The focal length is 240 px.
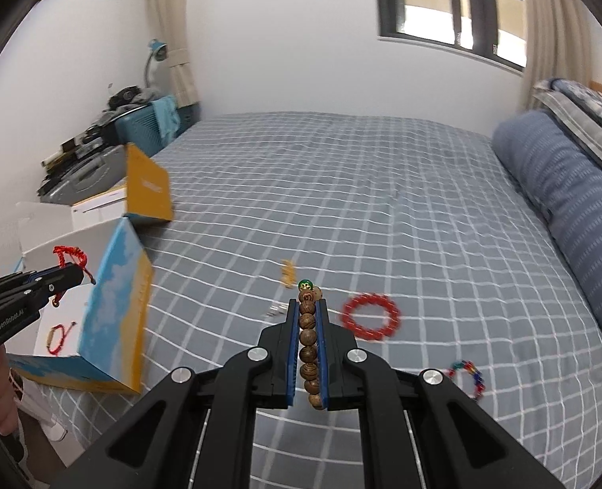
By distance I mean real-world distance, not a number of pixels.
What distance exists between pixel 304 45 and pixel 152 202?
3.190ft

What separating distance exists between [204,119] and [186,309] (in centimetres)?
121.9

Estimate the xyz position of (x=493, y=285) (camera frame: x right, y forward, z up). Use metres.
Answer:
(0.318, 0.308, -0.067)

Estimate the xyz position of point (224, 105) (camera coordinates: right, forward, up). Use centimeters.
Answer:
(-42.6, 113.2, 75.8)

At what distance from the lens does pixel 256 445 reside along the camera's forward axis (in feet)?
0.60

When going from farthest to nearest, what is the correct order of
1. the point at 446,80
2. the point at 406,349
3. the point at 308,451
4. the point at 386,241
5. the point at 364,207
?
the point at 446,80 → the point at 364,207 → the point at 386,241 → the point at 406,349 → the point at 308,451

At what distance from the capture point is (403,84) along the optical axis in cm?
83.0

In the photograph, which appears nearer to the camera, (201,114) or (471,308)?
(471,308)

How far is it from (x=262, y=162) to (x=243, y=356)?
0.75m

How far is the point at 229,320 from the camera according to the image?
0.997 ft

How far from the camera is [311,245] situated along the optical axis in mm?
420

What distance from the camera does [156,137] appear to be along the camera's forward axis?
963 millimetres

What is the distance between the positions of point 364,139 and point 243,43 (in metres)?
0.80

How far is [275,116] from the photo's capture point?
3.365 feet

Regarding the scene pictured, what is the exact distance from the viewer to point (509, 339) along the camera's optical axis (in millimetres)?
228

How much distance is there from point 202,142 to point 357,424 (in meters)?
1.12

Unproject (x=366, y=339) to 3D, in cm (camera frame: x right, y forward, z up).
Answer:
(7.8, 27.2, -11.5)

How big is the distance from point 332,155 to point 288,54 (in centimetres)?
63.1

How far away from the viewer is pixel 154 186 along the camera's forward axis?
1.393 feet

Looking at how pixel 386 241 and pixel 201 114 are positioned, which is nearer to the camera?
pixel 386 241

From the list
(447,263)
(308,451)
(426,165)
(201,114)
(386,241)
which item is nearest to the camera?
(308,451)

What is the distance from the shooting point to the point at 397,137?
2.633 ft

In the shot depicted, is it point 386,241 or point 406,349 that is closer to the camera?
point 406,349
